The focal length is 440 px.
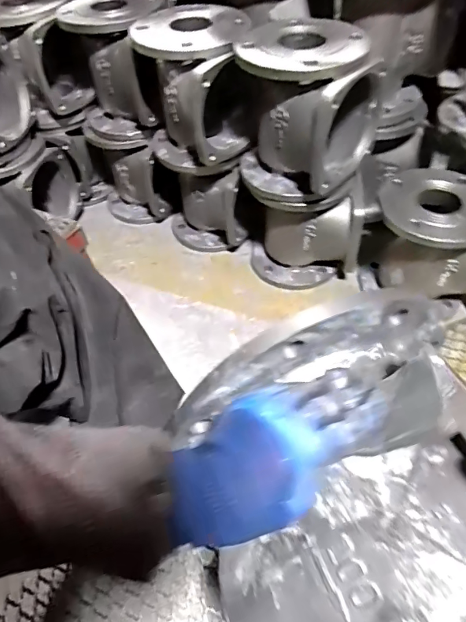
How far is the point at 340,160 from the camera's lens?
2.206 ft

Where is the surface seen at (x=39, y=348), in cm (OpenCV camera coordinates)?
(-15.6, 3.1, 35.5)

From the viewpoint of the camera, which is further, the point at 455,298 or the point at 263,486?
the point at 455,298

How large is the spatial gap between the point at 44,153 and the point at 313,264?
0.569 metres

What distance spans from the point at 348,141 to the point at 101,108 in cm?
50.5

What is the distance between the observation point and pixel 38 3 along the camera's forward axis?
750 millimetres

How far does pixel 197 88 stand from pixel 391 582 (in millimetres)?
610

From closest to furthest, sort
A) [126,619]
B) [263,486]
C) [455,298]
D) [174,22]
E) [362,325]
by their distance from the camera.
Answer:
[263,486]
[362,325]
[126,619]
[174,22]
[455,298]

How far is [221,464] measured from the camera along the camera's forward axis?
301mm

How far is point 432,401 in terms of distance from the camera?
304mm

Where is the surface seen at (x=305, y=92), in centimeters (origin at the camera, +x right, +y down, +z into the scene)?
(9.3, -27.9, 56.4)

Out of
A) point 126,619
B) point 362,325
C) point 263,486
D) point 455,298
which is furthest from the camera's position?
point 455,298

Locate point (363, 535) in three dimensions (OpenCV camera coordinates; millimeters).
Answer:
(94, 160, 314)

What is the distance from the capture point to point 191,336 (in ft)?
2.573

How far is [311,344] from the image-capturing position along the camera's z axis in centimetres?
37.9

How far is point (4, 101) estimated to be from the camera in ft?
2.772

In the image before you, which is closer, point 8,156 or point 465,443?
point 465,443

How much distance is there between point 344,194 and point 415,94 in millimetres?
247

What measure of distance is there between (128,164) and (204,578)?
739mm

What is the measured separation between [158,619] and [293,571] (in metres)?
0.283

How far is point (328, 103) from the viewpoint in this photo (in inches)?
20.88

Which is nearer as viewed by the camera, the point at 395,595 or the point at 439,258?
the point at 395,595

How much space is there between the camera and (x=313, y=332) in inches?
14.47
